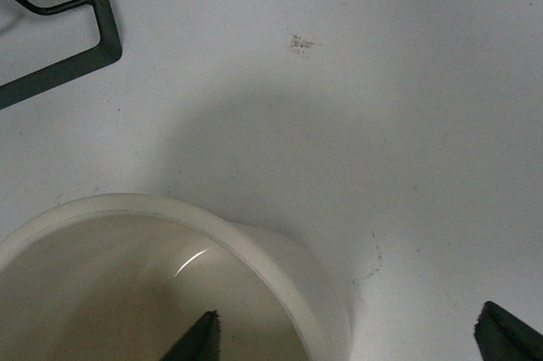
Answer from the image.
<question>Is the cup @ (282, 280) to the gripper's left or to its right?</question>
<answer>Left</answer>
